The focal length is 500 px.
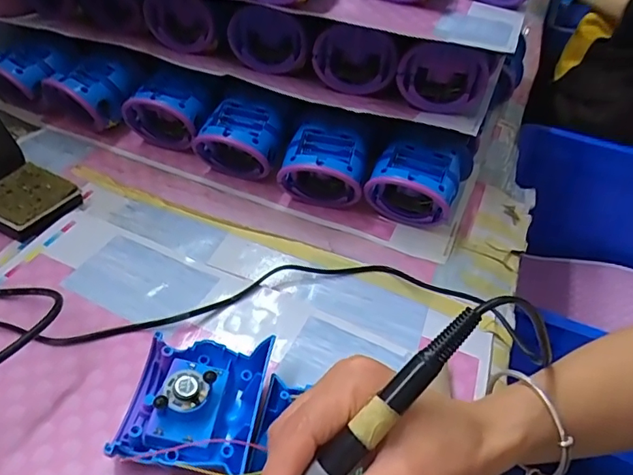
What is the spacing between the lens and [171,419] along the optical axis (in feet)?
0.998

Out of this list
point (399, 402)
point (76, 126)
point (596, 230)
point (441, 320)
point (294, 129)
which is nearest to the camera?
point (399, 402)

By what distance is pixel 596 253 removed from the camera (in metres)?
0.993

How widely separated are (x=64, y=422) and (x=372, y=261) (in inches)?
10.47

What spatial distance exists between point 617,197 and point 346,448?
864 millimetres

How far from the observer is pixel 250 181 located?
0.526 meters

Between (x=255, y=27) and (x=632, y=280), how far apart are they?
87.8 cm

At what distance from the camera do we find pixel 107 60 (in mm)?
551

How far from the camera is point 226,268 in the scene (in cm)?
43.4

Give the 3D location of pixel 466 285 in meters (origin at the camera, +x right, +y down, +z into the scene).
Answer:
(0.135, 0.043, 0.454)

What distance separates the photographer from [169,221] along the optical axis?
1.554 feet

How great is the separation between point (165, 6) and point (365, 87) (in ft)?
0.755

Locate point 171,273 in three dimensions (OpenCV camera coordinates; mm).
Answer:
(-121, 30, 423)

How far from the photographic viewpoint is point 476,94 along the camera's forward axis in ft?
1.536

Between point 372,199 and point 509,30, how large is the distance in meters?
0.245

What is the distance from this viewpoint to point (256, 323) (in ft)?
1.282

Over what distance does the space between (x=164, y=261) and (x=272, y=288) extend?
9.6 cm

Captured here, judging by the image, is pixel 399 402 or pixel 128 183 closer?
pixel 399 402

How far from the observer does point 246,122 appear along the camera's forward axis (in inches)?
20.31

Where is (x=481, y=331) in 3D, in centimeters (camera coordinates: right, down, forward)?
(13.6, 7.7, 41.4)

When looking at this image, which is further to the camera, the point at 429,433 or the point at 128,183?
the point at 128,183

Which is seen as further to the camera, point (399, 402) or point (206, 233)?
point (206, 233)

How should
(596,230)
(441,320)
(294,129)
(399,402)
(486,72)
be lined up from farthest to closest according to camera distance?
(596,230)
(294,129)
(486,72)
(441,320)
(399,402)
